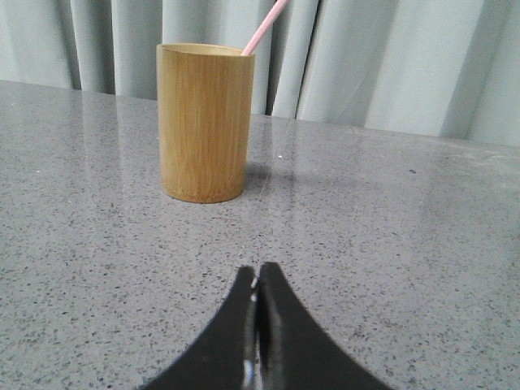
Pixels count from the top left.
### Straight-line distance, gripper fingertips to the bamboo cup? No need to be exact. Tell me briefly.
The gap from the gripper tips to the bamboo cup is around 23 centimeters.

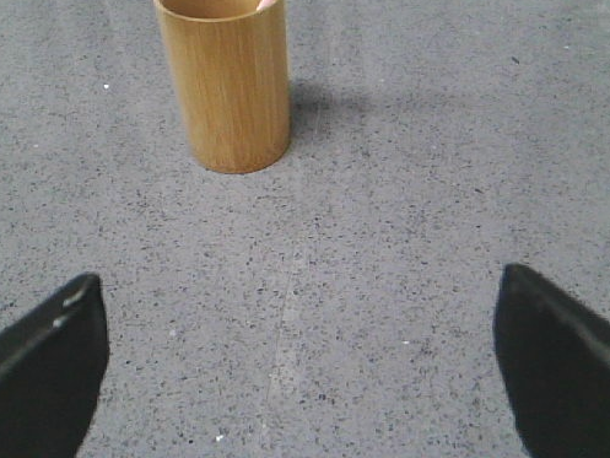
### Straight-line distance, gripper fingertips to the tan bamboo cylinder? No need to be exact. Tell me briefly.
The gap from the gripper tips to the tan bamboo cylinder is around 28 centimeters.

